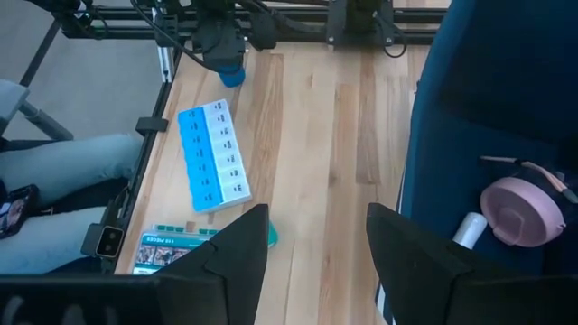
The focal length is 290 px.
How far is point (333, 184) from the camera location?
47.7cm

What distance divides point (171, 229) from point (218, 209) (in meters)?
0.075

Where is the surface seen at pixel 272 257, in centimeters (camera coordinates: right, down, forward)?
(-2.7, 14.3, 44.3)

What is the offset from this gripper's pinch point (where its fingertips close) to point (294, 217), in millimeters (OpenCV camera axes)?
(-3, 66, 354)

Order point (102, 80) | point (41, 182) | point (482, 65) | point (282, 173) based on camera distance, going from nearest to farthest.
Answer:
point (482, 65) → point (282, 173) → point (41, 182) → point (102, 80)

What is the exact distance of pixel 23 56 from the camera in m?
1.789

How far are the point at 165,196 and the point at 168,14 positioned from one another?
0.301 meters

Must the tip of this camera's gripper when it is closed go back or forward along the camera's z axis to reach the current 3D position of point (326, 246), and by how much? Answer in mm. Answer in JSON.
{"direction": "forward", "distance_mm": 333}

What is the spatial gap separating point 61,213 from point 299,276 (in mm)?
683

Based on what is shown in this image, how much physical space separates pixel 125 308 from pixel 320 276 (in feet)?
1.391

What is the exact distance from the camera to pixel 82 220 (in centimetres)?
70.9

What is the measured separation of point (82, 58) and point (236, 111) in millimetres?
1748

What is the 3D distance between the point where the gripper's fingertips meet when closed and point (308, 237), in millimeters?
354

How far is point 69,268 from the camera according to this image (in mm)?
708

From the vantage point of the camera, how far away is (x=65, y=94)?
1.647 metres

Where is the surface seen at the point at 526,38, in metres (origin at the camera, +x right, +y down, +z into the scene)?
(0.275, -0.145, 0.335)

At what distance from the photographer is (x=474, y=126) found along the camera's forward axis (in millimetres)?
485

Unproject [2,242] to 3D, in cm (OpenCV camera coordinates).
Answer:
(-69.1, 18.9, 69.6)

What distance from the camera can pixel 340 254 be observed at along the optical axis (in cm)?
43.6

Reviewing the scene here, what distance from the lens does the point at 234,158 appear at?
0.475 m

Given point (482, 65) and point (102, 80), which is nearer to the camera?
point (482, 65)

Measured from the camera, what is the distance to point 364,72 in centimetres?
55.2

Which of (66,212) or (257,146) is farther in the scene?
(66,212)

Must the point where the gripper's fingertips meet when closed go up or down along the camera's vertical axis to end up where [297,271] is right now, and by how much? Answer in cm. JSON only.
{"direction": "down", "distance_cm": 14.1}

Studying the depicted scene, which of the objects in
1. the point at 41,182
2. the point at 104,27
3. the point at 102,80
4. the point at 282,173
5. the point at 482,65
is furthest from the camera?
the point at 102,80

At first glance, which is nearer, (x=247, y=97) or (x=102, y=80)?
(x=247, y=97)

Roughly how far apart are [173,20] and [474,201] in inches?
21.21
